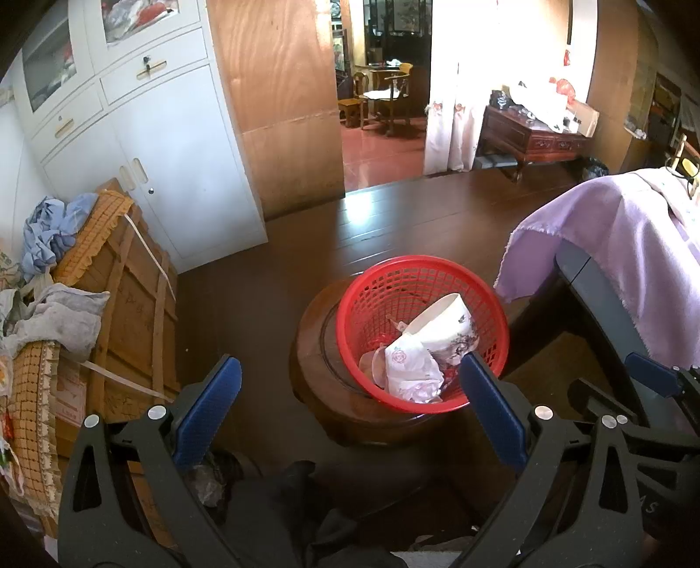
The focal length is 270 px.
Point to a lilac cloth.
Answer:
(612,244)

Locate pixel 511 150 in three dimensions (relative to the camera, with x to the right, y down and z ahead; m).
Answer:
(1.072, -0.862, 1.409)

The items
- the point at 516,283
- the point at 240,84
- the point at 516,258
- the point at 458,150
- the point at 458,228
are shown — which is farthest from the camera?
the point at 458,150

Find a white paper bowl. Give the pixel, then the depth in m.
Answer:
[446, 325], 0.314 m

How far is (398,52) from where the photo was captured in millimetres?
2542

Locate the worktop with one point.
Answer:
[599, 297]

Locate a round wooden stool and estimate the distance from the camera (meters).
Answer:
[324, 375], 0.428 meters

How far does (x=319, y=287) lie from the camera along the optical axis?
1.054 m

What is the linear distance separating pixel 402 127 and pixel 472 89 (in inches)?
52.74

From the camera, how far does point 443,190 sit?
1.488 metres

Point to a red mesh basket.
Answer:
[437, 271]

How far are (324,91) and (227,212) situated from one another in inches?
30.38

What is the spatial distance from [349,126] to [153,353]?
2.833 m

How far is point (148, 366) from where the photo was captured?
2.084ft

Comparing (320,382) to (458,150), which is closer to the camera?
(320,382)

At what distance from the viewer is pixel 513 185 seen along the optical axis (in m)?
1.516

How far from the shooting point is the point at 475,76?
1.203m

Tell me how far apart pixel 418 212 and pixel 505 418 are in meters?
1.388

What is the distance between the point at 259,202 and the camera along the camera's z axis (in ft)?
4.372

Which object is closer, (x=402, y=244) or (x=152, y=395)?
(x=152, y=395)

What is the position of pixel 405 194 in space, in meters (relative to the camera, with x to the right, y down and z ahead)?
(0.314, -0.492, 1.475)

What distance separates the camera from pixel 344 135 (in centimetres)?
243.7
